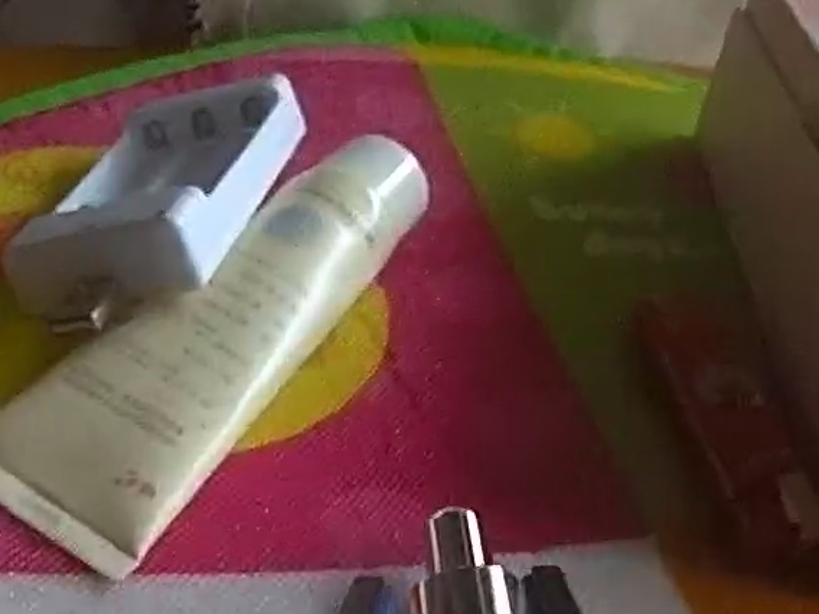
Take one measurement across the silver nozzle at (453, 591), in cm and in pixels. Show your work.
Physical span ≈ 1.2 cm
Endpoints: (414, 597), (509, 583)
Apparent span = √((509 - 414)² + (597 - 583)²) = 96 px
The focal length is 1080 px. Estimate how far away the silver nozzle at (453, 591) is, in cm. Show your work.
Depth = focal length × physical span / apparent span = 1080 × 1.2 / 96 = 13.5 cm
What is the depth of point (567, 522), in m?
0.21
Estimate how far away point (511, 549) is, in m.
0.21
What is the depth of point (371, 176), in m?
0.25
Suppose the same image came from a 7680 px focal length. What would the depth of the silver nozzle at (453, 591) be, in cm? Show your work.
Depth = focal length × physical span / apparent span = 7680 × 1.2 / 96 = 96.0 cm
